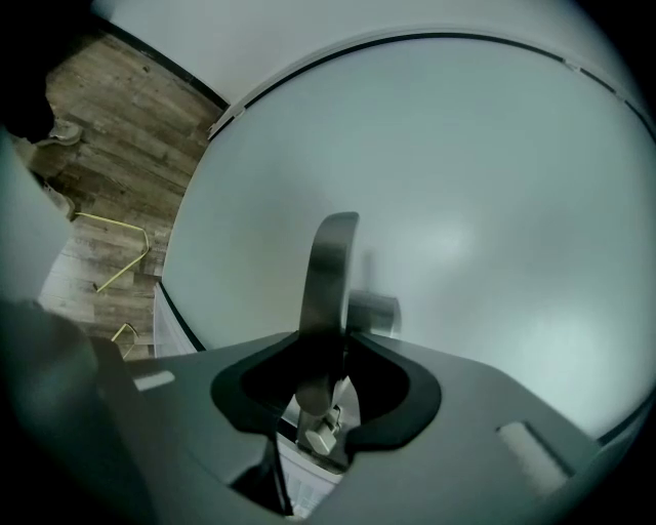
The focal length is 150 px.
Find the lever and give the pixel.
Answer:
[330, 268]

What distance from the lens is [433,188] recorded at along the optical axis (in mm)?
136

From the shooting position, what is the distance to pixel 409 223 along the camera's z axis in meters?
0.141

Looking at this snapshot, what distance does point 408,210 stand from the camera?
0.469ft

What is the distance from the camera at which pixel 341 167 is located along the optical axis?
0.602ft

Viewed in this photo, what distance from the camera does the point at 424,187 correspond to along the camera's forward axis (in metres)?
0.139

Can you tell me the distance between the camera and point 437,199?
13.3 cm

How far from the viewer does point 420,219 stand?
5.39 inches
